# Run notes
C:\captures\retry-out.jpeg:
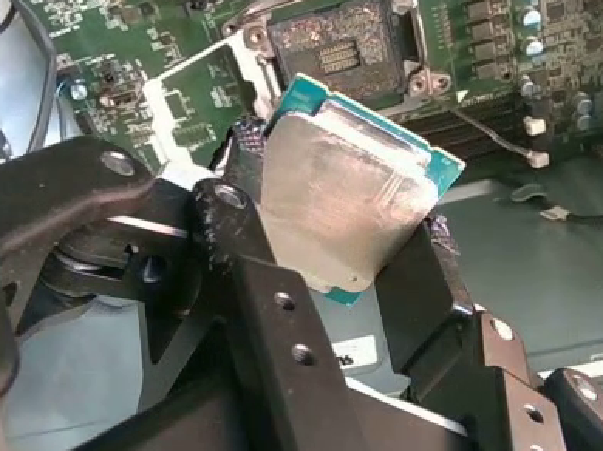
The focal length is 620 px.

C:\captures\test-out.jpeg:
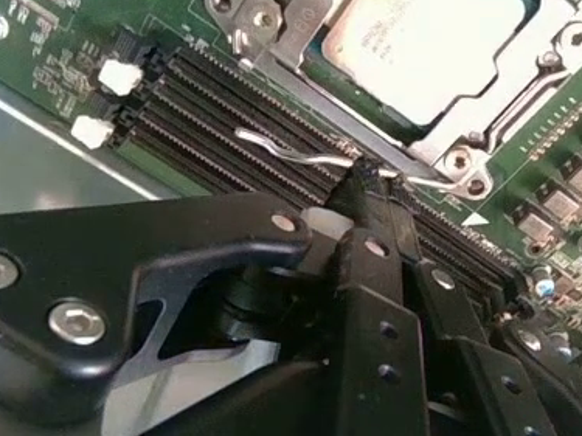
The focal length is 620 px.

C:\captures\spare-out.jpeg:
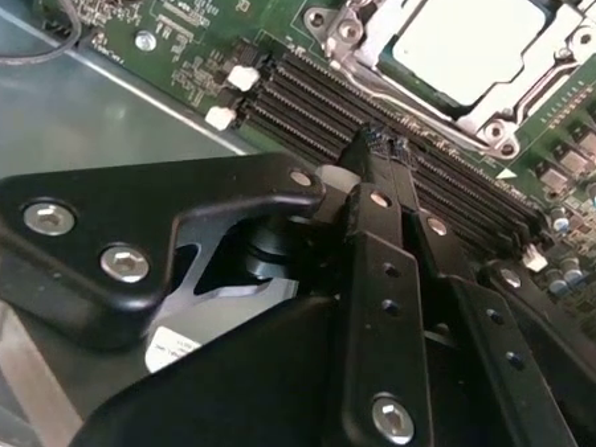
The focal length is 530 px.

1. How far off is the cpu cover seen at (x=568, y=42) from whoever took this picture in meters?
0.175 m
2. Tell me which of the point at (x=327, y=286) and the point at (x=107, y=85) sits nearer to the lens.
the point at (x=327, y=286)
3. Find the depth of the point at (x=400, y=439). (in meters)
0.061 m
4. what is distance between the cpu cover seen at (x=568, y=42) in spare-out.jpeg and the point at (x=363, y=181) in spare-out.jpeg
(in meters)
0.105 m
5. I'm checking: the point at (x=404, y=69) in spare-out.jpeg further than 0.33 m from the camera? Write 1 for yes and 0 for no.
0
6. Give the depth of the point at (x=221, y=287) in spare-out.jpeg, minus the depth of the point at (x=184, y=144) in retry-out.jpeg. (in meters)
-0.231 m
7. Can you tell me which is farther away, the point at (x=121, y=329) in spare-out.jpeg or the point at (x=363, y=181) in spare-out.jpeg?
the point at (x=363, y=181) in spare-out.jpeg
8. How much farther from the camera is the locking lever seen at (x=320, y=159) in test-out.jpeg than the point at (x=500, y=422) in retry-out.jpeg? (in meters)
0.104 m
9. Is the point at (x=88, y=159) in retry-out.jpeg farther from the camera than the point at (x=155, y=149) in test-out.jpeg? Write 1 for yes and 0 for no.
0
